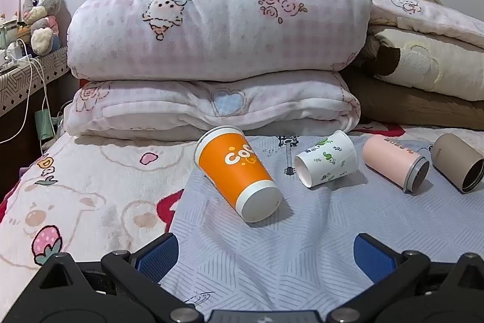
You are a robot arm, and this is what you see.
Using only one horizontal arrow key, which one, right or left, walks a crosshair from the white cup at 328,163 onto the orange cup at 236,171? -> left
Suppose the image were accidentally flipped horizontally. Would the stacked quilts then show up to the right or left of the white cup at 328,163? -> right
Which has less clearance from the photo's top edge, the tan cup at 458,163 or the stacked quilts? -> the stacked quilts
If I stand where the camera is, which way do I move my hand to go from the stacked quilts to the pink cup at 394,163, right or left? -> right
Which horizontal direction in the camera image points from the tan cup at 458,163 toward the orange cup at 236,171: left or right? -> left
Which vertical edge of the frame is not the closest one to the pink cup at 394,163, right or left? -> left
